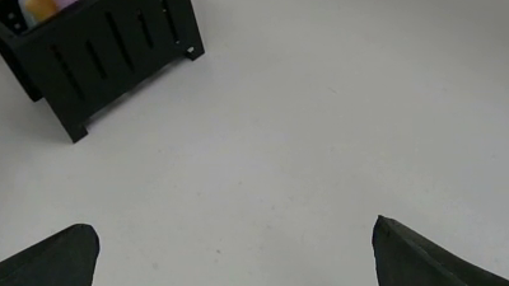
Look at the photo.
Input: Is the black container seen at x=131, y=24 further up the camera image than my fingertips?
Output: yes
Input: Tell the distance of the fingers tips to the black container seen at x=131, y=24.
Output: around 0.414 m
